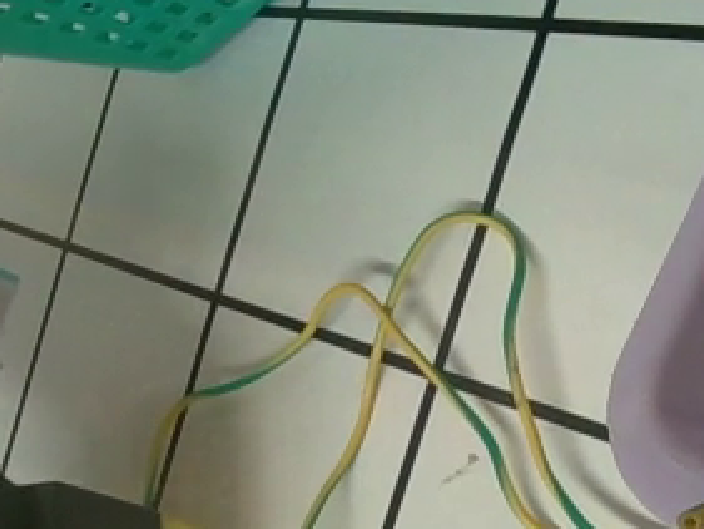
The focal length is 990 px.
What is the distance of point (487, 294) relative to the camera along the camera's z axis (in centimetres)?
26.8

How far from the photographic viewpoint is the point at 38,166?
439 millimetres

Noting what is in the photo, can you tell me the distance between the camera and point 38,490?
9.72 inches

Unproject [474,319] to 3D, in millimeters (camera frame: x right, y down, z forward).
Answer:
(34, 15, 270)

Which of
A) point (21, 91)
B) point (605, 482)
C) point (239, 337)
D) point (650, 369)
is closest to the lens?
point (650, 369)

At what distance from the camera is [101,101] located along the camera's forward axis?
41.6cm

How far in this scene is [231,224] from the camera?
13.62 inches

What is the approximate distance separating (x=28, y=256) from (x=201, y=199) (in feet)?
0.36

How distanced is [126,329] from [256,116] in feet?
0.31

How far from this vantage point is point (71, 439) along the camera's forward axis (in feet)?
1.25

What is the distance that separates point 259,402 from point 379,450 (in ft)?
0.17

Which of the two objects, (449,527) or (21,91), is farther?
(21,91)

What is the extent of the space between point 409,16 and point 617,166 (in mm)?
93

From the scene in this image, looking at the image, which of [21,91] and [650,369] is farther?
[21,91]

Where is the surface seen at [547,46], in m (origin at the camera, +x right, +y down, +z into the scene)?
(0.053, -0.058, 0.275)

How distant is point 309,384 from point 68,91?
7.83 inches

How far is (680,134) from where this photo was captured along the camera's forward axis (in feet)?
0.80

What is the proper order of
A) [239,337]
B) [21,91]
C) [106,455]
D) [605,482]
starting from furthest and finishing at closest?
[21,91], [106,455], [239,337], [605,482]

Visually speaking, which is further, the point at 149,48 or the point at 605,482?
the point at 149,48

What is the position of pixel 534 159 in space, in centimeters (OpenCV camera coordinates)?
(4.9, -2.8, 26.9)

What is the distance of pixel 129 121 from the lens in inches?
15.74

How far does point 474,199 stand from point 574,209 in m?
0.03

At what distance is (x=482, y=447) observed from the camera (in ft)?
0.84
